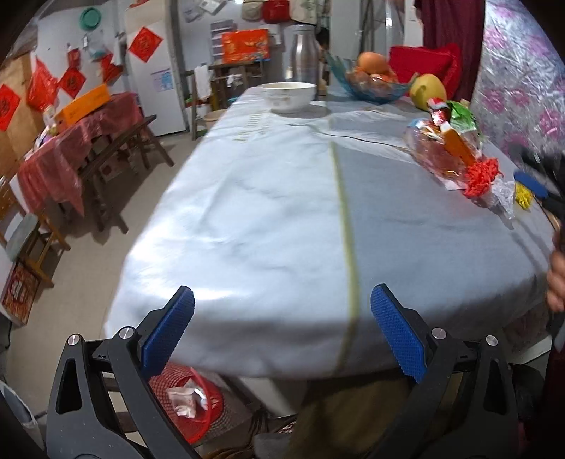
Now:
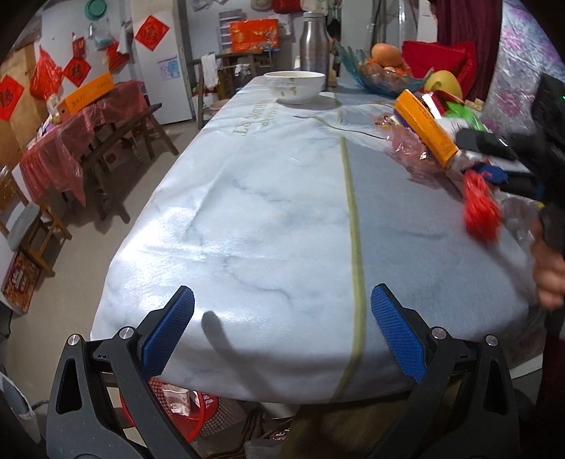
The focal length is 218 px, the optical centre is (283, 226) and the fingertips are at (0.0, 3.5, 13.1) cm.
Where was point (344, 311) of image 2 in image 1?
[340, 282]
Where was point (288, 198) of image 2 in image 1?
[288, 195]
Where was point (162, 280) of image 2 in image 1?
[178, 267]
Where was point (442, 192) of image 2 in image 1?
[425, 186]
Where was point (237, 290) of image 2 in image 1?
[246, 270]
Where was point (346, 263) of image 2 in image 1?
[339, 244]
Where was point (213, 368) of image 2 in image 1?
[226, 343]
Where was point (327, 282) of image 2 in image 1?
[325, 260]
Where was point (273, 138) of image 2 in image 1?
[271, 144]
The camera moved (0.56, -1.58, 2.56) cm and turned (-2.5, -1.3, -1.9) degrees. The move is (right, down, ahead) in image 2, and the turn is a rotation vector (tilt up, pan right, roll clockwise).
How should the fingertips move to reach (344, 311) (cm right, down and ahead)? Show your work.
Match in image 1: (340, 282)
Lens distortion: too large to triangulate
Estimated depth ≈ 11.9 cm
Right of the camera ≈ 3.6 cm
Down from the camera ≈ 5.1 cm
From the fingertips = (right, down, depth) - fingertips = (3.6, 5.1, 11.9) - (0.0, 3.5, 13.1) = (3.6, 1.6, -1.2) cm
Would closing now pinch that exact spot? maybe
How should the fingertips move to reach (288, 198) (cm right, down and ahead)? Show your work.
Match in image 1: (288, 195)
Lens distortion: small
Corrected for the turn = (288, 195) rotated by (2.5, 1.3, 1.9) degrees = (294, 185)
Parallax in y = 185 - 198 = -13 px
Pixels from centre = 185 - 226 = -41 px
Depth = (focal length × move down - pixels from centre × move ahead) / parallax = (218 × (-1.58) - (-41) × 2.56) / (-13) = (-344.44 - (-104.96)) / (-13) = -239.48 / (-13) = 18.4 cm
Right of the camera = (x - centre x) × depth / focal length = (288 - 283) × 18.4 / 218 = 0.4 cm
Down from the camera = (y - centre y) × depth / focal length = (198 - 226) × 18.4 / 218 = -2.4 cm
From the fingertips = (right, down, depth) - fingertips = (0.4, -2.4, 18.4) - (0.0, 3.5, 13.1) = (0.4, -5.9, 5.3) cm
Would closing now pinch that exact spot? no
